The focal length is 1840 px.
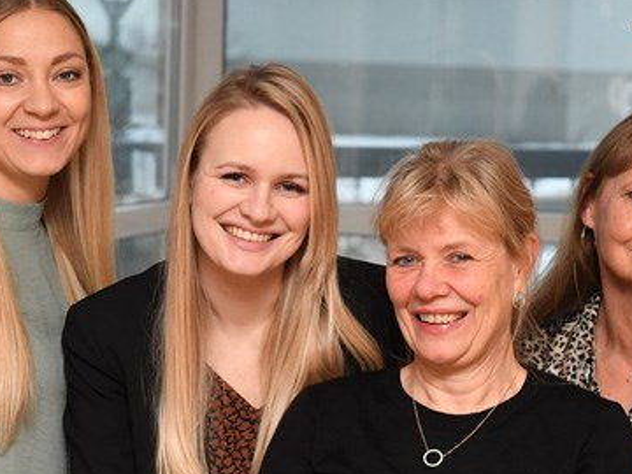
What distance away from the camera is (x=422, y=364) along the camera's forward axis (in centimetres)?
249

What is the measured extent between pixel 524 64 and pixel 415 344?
4.55 m

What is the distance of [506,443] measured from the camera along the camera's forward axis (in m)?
2.40

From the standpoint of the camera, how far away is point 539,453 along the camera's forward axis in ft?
7.79

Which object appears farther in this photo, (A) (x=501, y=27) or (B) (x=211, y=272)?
(A) (x=501, y=27)

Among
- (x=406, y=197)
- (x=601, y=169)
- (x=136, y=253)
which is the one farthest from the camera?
(x=136, y=253)

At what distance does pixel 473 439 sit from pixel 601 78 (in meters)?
4.69

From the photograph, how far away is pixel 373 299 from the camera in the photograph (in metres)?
2.67

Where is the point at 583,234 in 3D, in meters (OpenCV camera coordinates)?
(0.43, 0.00, 2.98)

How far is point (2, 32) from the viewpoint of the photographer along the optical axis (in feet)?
8.26

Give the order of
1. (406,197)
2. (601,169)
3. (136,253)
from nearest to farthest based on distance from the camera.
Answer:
(406,197) → (601,169) → (136,253)

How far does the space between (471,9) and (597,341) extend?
4.02m

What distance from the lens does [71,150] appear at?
8.39 ft

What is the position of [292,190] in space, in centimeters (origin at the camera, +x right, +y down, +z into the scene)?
(-3, -6, 248)

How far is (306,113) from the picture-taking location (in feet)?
8.16

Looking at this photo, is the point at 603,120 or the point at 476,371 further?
the point at 603,120

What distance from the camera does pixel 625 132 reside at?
2830mm

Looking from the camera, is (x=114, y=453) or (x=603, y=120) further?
(x=603, y=120)

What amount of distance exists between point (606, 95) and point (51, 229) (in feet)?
15.0

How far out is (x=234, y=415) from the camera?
8.27ft

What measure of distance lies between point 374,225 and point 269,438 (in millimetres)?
323

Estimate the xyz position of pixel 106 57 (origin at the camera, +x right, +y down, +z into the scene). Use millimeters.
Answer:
(-698, -599, 6134)

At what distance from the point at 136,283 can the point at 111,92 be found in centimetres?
370
